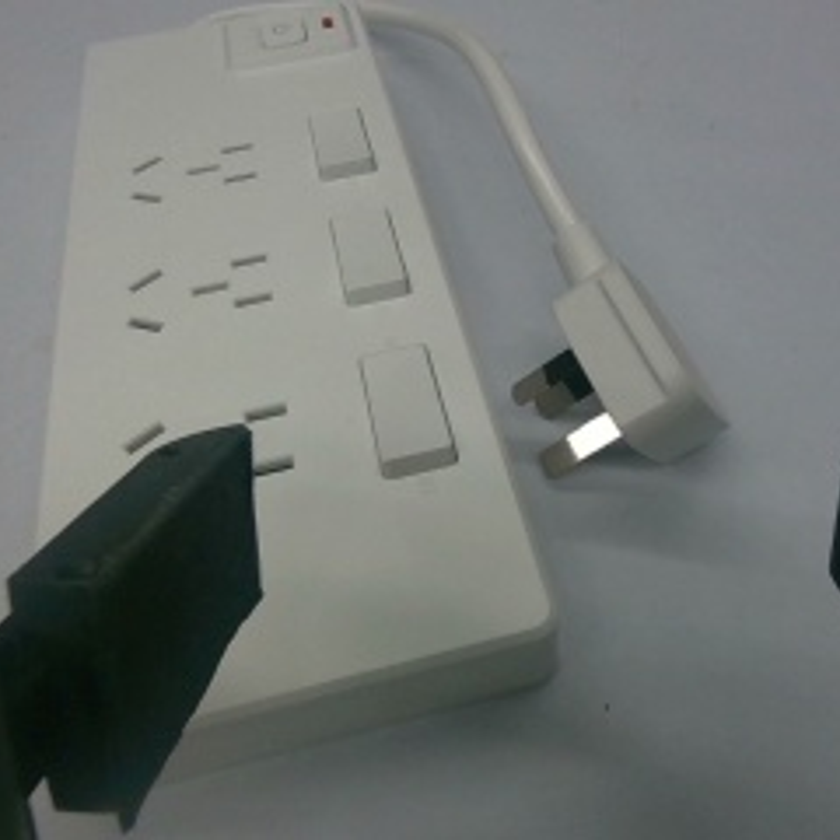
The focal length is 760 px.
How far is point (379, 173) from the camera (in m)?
0.19
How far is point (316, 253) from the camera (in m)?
0.17
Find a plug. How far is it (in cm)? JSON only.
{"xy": [621, 362], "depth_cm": 14.2}
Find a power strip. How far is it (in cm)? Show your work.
Location: (257, 306)
Edges: (45, 449), (459, 318)
Span in pixels = √((459 - 45)² + (449 - 318)²) = 434 px
Actual span ≈ 8.5 cm
Depth = focal length × actual span / span in pixels = 760 × 8.5 / 434 = 14.9 cm
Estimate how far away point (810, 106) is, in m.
0.24
